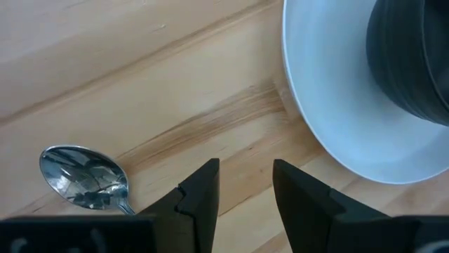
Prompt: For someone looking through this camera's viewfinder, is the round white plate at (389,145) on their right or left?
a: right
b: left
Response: a

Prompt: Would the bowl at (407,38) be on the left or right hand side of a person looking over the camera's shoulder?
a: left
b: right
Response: b

